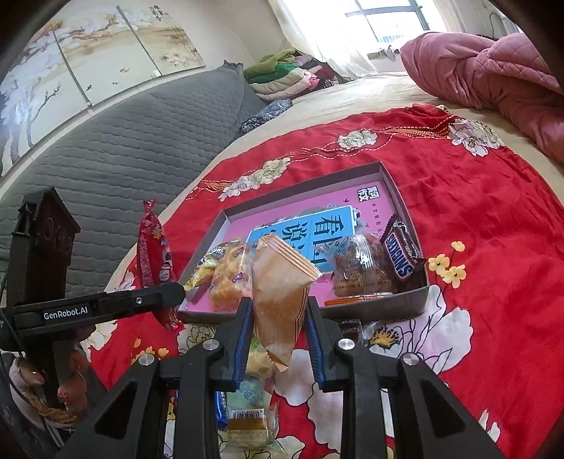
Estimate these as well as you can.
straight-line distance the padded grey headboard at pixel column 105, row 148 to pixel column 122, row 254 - 43.7 cm.
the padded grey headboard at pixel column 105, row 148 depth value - 57.7 cm.
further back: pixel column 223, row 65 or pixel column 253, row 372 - Pixel column 223, row 65.
